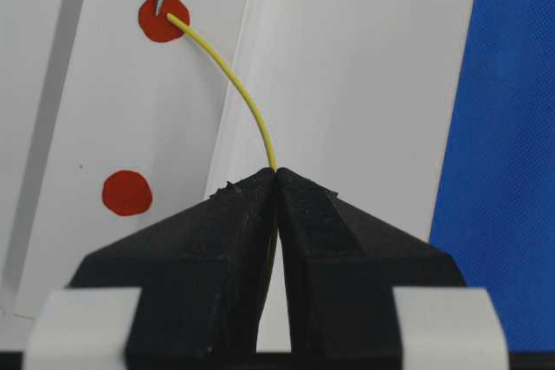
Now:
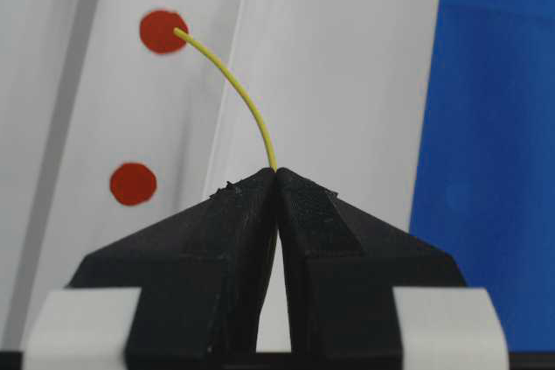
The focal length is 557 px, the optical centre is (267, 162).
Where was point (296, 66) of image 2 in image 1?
out of view
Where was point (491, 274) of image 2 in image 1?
[539, 146]
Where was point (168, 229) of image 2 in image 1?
on the gripper
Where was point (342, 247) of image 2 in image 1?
on the gripper
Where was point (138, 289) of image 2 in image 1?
on the gripper
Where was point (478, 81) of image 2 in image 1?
out of view
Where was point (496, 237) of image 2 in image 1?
[545, 108]
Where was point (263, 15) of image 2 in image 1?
out of view
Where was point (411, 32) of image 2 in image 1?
out of view
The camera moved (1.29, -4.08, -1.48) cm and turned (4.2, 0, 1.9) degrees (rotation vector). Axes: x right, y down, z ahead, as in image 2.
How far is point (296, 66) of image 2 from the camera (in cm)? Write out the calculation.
Same point in image 1: out of view, so can't triangulate
Depth by eye ≈ 23.5 cm
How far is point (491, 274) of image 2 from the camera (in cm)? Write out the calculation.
Same point in image 1: (539, 146)
Lens distortion: small
Without the rotation = (539, 146) rotated by (-4.2, 0, -1.9) degrees = (539, 178)
Shift in y = 178 - 274 = -96 px
Pixels from centre = 178 - 162 = 16 px
Depth = (focal length · move down - pixels from centre · move ahead) / shift = (557 · (-4.08) - 16 · (-1.48)) / (-96) = (-2272.56 - (-23.68)) / (-96) = -2248.88 / (-96) = 23.4 cm
